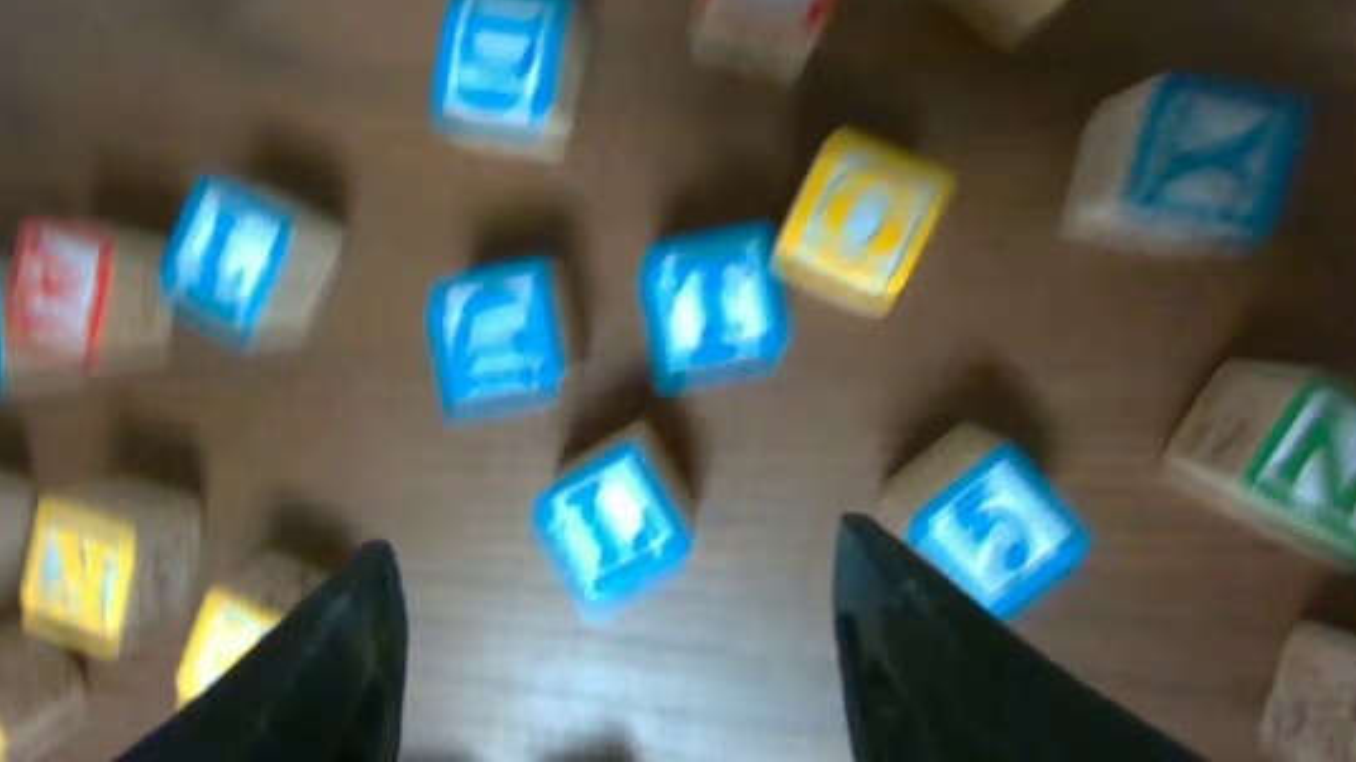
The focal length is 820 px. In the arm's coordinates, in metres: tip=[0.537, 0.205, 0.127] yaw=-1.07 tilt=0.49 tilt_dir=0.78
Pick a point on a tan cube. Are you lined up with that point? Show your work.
Tan cube: pixel (1288, 449)
Spot straight below the gripper: (659, 466)
Error right in the picture ≈ 0.134 m
Error up in the picture ≈ 0.008 m
Picture right, in the arm's axes = (cos(yaw), sin(yaw)) = (cos(-1.07), sin(-1.07)) = (0.480, -0.877)
Picture up, in the arm's axes = (-sin(yaw), cos(yaw)) = (0.877, 0.480)
Move = error right × picture right + error up × picture up = 0.134 × (0.480, -0.877) + 0.008 × (0.877, 0.480) = (0.071, -0.114) m
Goal = tip + move = (0.537, 0.205) + (0.071, -0.114) = (0.608, 0.091) m
Length of the move = √(0.071² + (-0.114)²) = 0.134 m
Lined up (within 0.02 m)? 0.134 ≥ 0.02, so no
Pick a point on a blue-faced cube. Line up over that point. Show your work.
Blue-faced cube: pixel (709, 284)
Spot straight below the gripper: (659, 466)
Error right in the picture ≈ 0.012 m
Error up in the picture ≈ 0.043 m
Picture right, in the arm's axes = (cos(yaw), sin(yaw)) = (cos(-1.07), sin(-1.07)) = (0.480, -0.877)
Picture up, in the arm's axes = (-sin(yaw), cos(yaw)) = (0.877, 0.480)
Move = error right × picture right + error up × picture up = 0.012 × (0.480, -0.877) + 0.043 × (0.877, 0.480) = (0.043, 0.010) m
Goal = tip + move = (0.537, 0.205) + (0.043, 0.010) = (0.580, 0.215) m
Length of the move = √(0.043² + 0.010²) = 0.044 m
Lined up already (within 0.02 m)? 0.044 ≥ 0.02, so no
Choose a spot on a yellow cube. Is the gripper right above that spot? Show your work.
Yellow cube: pixel (871, 201)
Spot straight below the gripper: (659, 466)
Error right in the picture ≈ 0.047 m
Error up in the picture ≈ 0.062 m
Picture right, in the arm's axes = (cos(yaw), sin(yaw)) = (cos(-1.07), sin(-1.07)) = (0.480, -0.877)
Picture up, in the arm's axes = (-sin(yaw), cos(yaw)) = (0.877, 0.480)
Move = error right × picture right + error up × picture up = 0.047 × (0.480, -0.877) + 0.062 × (0.877, 0.480) = (0.077, -0.011) m
Goal = tip + move = (0.537, 0.205) + (0.077, -0.011) = (0.614, 0.194) m
Length of the move = √(0.077² + (-0.011)²) = 0.078 m
Lined up (within 0.02 m)? 0.078 ≥ 0.02, so no
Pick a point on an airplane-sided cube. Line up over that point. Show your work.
Airplane-sided cube: pixel (972, 507)
Spot straight below the gripper: (659, 466)
Error right in the picture ≈ 0.070 m
Error up in the picture ≈ -0.007 m
Picture right, in the arm's axes = (cos(yaw), sin(yaw)) = (cos(-1.07), sin(-1.07)) = (0.480, -0.877)
Picture up, in the arm's axes = (-sin(yaw), cos(yaw)) = (0.877, 0.480)
Move = error right × picture right + error up × picture up = 0.070 × (0.480, -0.877) + (-0.007) × (0.877, 0.480) = (0.027, -0.065) m
Goal = tip + move = (0.537, 0.205) + (0.027, -0.065) = (0.564, 0.140) m
Length of the move = √(0.027² + (-0.065)²) = 0.070 m
Lined up already (within 0.02 m)? 0.070 ≥ 0.02, so no
